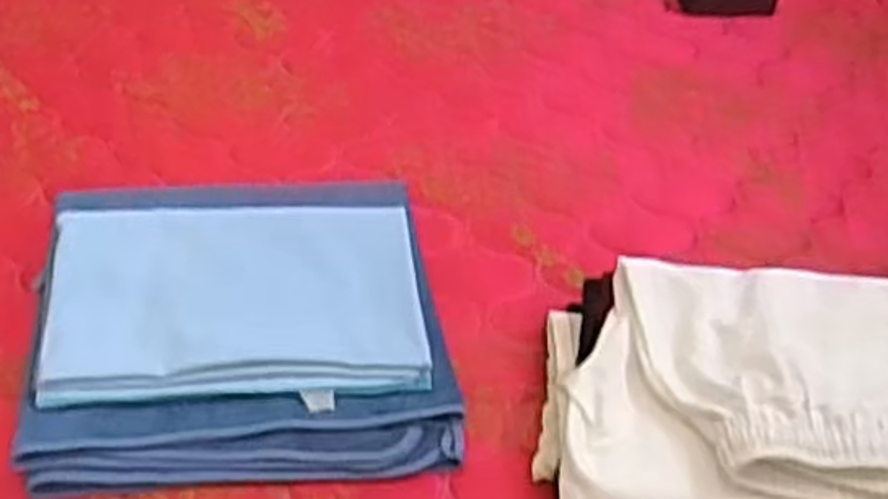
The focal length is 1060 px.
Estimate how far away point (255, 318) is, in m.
0.893
